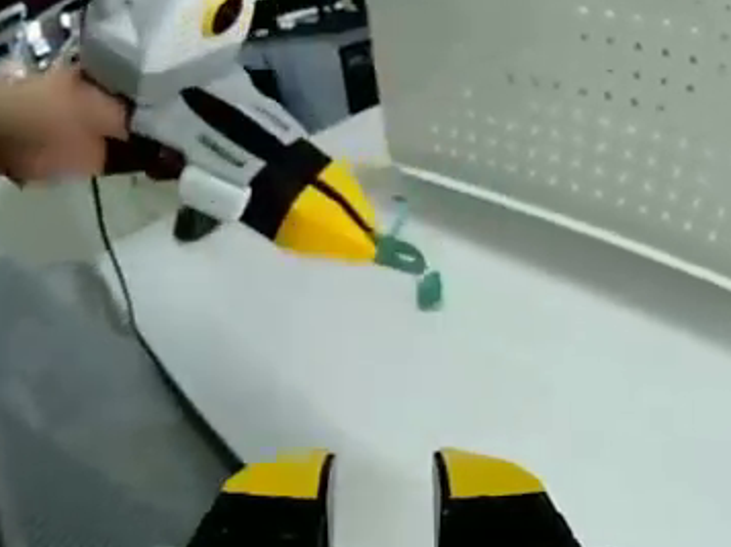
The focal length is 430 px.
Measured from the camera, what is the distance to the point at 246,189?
182 millimetres

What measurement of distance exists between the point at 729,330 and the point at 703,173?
143 millimetres

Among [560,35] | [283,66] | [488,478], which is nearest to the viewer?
[488,478]

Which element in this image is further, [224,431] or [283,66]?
[283,66]

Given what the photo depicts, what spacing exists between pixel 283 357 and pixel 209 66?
0.24 meters

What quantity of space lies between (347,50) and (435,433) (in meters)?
2.27

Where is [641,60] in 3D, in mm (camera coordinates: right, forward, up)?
(232, 279, 177)

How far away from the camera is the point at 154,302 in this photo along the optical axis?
442 millimetres

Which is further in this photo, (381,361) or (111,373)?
(111,373)

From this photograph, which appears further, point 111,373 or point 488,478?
point 111,373

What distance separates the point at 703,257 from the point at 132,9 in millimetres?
477

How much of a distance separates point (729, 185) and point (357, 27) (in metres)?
2.28

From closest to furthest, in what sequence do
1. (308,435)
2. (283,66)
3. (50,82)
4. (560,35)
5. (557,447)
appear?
(50,82) → (557,447) → (308,435) → (560,35) → (283,66)

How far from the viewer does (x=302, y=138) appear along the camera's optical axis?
8.60 inches

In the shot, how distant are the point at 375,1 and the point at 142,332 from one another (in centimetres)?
45.6

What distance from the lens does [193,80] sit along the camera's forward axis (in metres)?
0.18

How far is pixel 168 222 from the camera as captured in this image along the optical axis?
58.4 centimetres

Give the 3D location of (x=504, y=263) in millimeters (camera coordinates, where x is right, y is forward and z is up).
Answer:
(135, 406, 9)

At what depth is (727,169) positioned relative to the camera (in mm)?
268

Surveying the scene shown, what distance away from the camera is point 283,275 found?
447 mm

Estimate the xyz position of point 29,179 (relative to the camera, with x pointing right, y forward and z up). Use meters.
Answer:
(-0.195, 0.191, 0.051)

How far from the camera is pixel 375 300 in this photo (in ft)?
1.30

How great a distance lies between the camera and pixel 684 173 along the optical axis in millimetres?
304
